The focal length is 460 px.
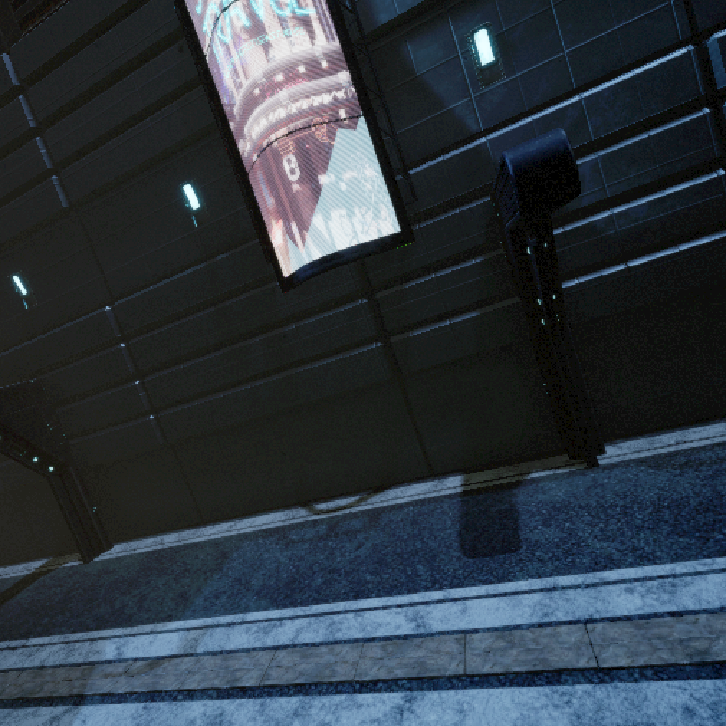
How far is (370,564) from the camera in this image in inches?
288

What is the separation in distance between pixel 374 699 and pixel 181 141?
1009 cm

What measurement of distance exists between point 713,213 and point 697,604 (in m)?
5.94

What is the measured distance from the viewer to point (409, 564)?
23.0ft

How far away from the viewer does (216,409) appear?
34.1 feet

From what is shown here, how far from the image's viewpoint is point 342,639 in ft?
19.3

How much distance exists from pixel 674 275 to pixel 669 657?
5951mm

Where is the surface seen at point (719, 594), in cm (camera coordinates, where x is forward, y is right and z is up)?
(489, 357, -234)

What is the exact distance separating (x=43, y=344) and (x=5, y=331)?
5.12 ft

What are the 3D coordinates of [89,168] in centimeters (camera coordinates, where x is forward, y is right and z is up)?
(990, -612, 432)

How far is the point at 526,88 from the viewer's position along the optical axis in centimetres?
808

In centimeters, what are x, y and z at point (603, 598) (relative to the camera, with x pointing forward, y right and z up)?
(526, 263, -261)

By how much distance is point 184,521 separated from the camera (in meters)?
11.5

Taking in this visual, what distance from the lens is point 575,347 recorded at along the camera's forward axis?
8324 mm

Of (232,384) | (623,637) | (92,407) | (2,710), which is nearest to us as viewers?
(623,637)

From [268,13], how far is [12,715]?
1235 cm

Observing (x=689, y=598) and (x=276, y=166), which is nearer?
(x=689, y=598)

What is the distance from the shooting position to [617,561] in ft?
18.9

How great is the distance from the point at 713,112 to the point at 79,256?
41.4 ft

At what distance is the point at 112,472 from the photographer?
11.7 meters

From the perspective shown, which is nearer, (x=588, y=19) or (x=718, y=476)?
(x=718, y=476)

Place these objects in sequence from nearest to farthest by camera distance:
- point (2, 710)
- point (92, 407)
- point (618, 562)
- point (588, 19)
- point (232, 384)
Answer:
point (618, 562)
point (2, 710)
point (588, 19)
point (232, 384)
point (92, 407)

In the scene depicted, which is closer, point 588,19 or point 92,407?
point 588,19
